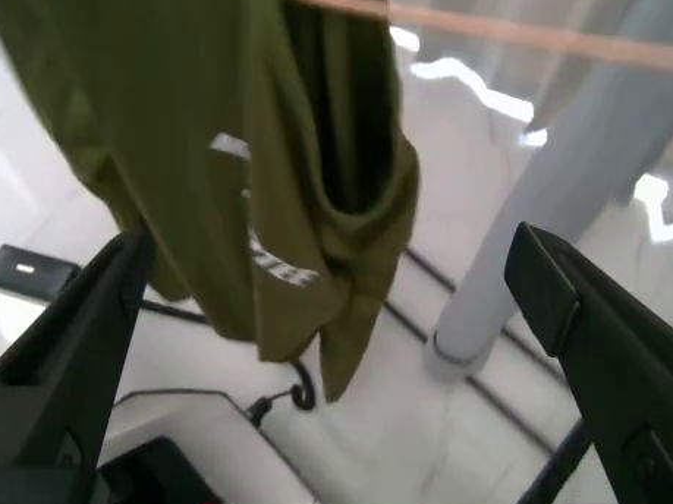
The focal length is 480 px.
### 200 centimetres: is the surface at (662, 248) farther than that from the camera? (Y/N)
N.

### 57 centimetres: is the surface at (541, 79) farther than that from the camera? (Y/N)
Y.

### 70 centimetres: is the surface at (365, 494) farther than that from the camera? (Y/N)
Y.

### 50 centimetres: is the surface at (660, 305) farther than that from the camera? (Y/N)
Y.

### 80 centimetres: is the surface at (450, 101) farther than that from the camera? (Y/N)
Y.

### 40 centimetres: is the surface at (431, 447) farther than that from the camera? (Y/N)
Y.

